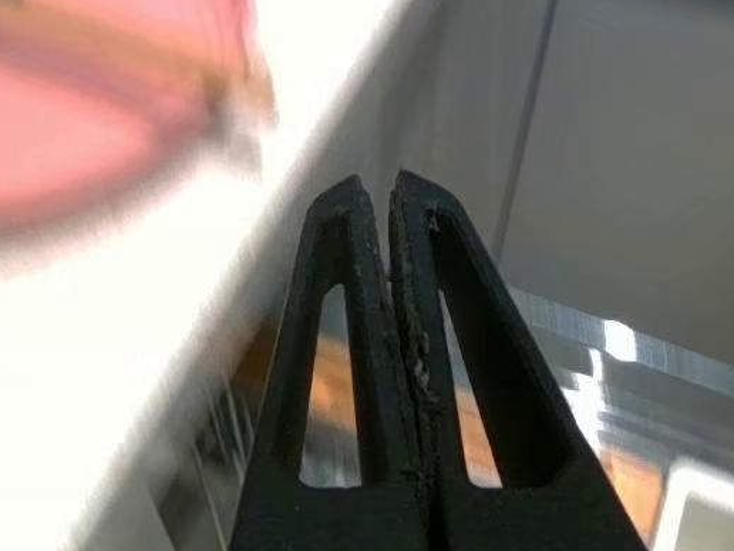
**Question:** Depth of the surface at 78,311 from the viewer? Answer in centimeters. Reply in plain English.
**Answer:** Approximately 29.6 centimeters.

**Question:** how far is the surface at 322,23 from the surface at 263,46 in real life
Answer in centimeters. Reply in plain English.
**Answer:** Estimated: 2.7 centimeters.

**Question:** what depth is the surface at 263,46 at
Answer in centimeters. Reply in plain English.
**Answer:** It's roughly 36.9 centimeters from the lens.

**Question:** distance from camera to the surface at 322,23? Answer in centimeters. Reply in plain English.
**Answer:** It's about 37.8 centimeters away.

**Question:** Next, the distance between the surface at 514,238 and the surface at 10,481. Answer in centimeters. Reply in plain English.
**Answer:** My estimate is 52.1 centimeters.

